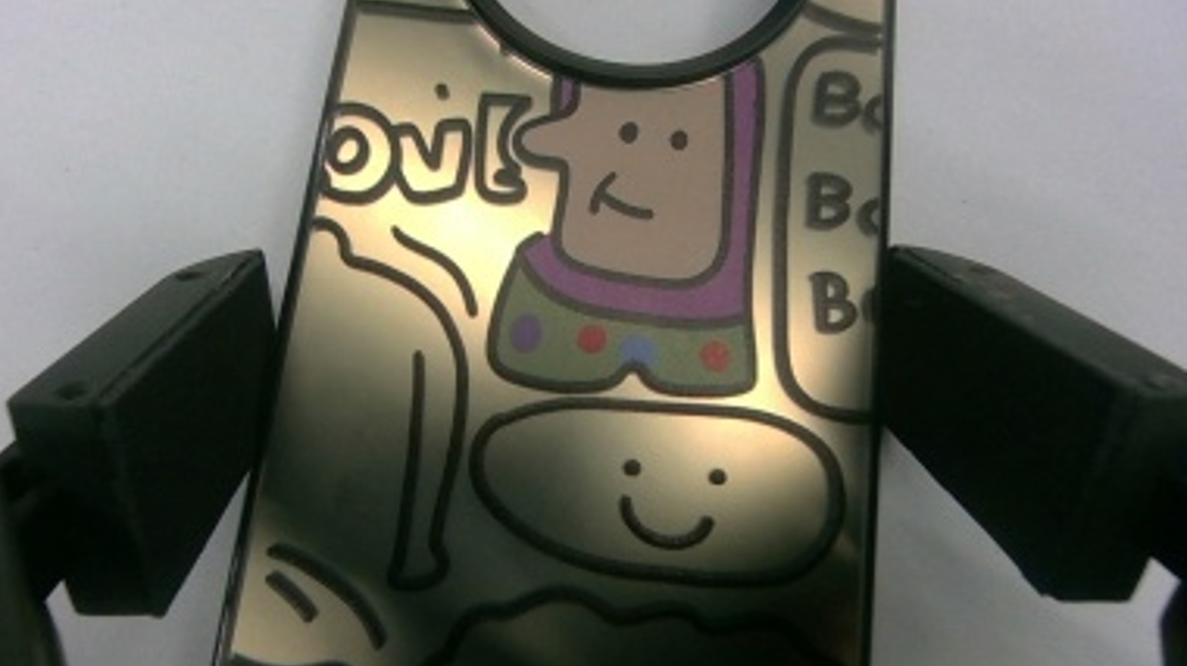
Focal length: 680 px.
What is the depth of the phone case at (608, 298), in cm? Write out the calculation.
Real span ≈ 6.9 cm
Edges: (292, 290), (870, 305)
Span in the image = √((870 − 292)² + (305 − 290)²) = 578 px
Depth = focal length × real span ÷ span in the image = 680 × 6.9 ÷ 578 = 8.1 cm
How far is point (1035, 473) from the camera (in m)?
0.063
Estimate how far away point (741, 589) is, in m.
0.074
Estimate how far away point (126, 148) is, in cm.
10.5
